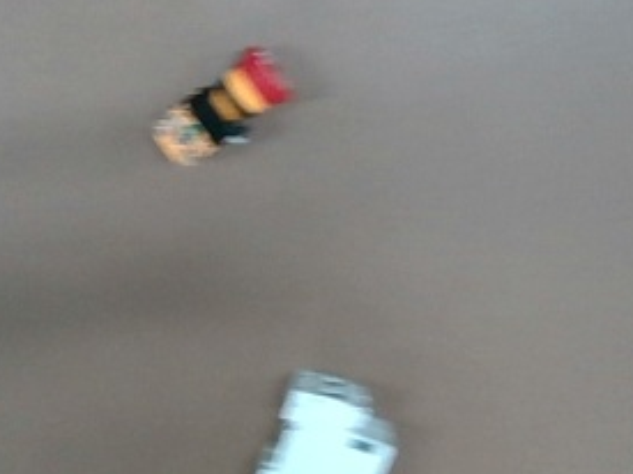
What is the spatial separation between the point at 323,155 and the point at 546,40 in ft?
0.47

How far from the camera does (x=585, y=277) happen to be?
54.5 centimetres

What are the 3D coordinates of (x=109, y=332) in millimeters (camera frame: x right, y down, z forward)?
(-133, 61, 567)

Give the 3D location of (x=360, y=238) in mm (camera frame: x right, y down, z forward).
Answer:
(26, 0, 545)

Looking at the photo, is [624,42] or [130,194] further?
[130,194]

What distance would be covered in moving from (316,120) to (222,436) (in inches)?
8.38

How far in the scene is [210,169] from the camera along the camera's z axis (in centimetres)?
53.9

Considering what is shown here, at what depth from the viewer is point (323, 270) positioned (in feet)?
1.81

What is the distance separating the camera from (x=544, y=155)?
20.82 inches

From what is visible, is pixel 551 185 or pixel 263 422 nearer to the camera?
pixel 551 185

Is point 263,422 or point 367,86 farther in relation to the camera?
point 263,422

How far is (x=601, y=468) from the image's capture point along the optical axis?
574 mm

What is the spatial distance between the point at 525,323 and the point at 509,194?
8.1 cm

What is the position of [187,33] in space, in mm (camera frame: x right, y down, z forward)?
(-77, -121, 520)

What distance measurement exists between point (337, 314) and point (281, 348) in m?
0.04

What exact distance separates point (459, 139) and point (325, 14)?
0.11m

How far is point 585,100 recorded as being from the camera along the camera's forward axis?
1.707ft

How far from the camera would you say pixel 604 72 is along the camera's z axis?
1.694 ft

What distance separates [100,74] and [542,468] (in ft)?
1.21

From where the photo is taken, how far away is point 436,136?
529 millimetres

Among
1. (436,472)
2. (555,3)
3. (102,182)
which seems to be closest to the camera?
(555,3)

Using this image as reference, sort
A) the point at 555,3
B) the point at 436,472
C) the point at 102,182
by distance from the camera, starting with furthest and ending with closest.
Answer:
the point at 436,472
the point at 102,182
the point at 555,3

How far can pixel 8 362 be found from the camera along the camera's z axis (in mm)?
575
